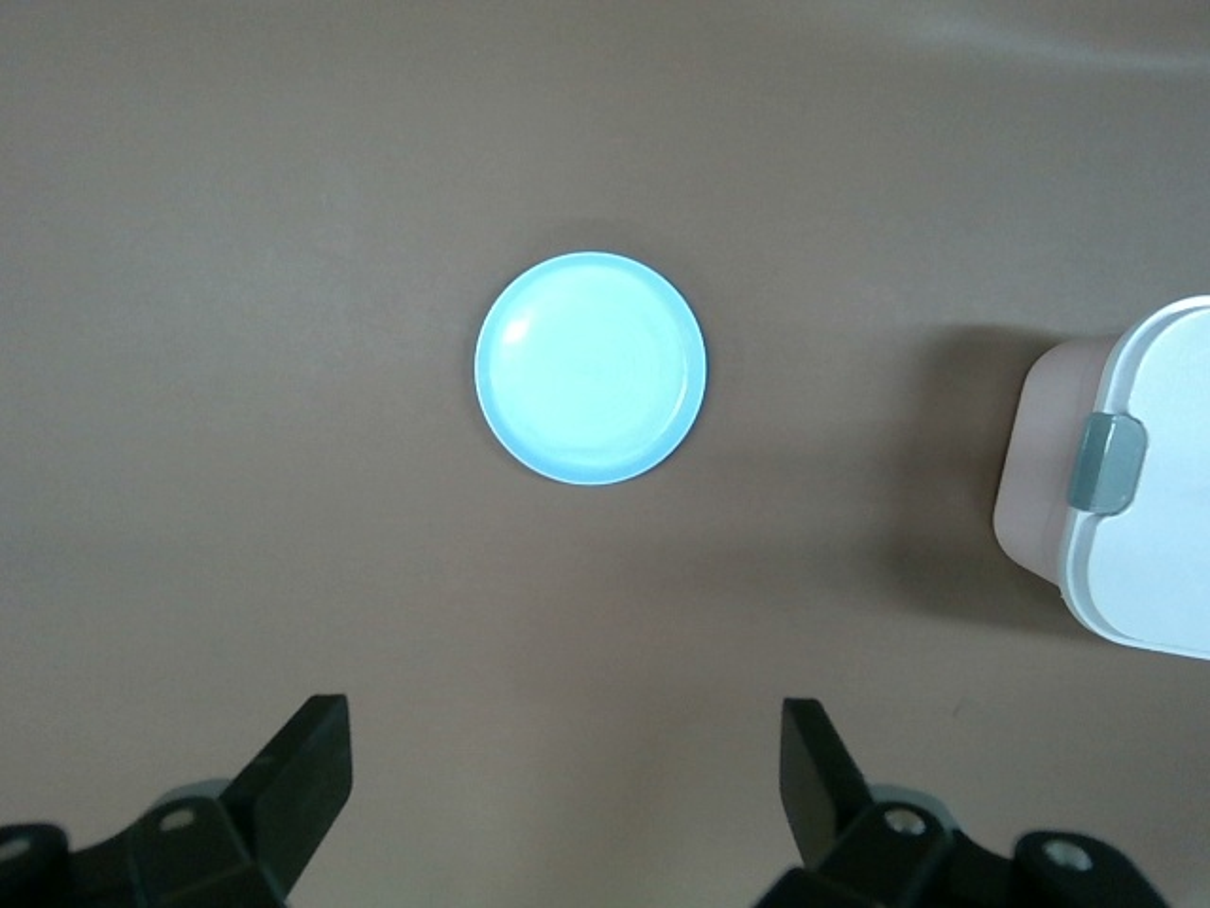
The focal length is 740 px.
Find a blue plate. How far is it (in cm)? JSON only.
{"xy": [590, 354], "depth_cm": 60.0}
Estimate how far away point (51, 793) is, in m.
0.636
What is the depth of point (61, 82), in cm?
56.3
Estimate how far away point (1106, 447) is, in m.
0.473
